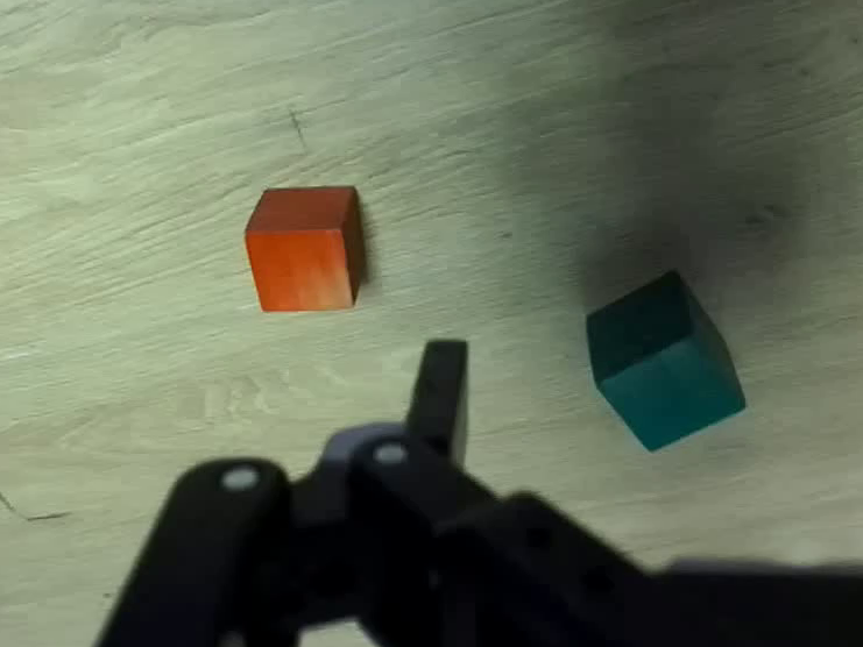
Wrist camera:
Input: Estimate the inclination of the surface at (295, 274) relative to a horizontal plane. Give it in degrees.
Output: 2
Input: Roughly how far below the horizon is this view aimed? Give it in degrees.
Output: 54
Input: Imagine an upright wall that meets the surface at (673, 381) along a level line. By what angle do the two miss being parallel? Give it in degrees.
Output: 84
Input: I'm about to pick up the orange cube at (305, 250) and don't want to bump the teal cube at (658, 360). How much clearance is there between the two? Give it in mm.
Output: 104
